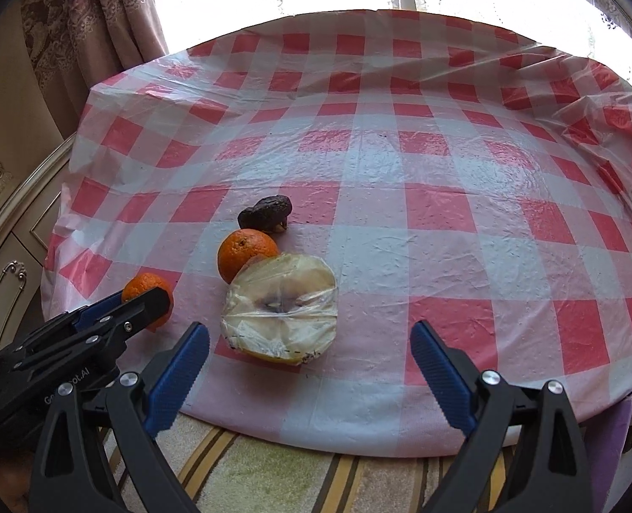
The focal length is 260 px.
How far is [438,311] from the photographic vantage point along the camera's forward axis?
14.3cm

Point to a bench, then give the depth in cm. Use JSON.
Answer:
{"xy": [459, 237], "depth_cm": 17.3}

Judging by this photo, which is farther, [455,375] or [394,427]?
[394,427]

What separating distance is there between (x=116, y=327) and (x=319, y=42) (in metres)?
0.573

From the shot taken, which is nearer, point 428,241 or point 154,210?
point 428,241

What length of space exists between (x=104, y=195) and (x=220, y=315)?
0.308m

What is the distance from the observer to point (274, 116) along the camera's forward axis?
36.9 centimetres

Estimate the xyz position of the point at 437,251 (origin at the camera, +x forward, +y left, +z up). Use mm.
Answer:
(169, -85, 3)

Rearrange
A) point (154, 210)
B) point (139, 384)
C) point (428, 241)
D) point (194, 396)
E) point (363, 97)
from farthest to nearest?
point (363, 97) > point (154, 210) > point (428, 241) > point (194, 396) > point (139, 384)

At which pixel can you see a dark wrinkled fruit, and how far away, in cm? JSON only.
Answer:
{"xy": [265, 213], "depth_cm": 17.9}

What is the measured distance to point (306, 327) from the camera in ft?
0.410

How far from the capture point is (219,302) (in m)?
0.171

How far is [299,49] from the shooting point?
41.5 centimetres

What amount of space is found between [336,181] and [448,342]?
167 mm

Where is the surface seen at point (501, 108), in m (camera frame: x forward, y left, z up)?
(0.327, -0.339, 0.266)

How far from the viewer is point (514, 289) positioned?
139mm

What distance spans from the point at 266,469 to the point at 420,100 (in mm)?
484

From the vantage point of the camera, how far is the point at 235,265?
0.501 feet

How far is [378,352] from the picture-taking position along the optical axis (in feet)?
0.444
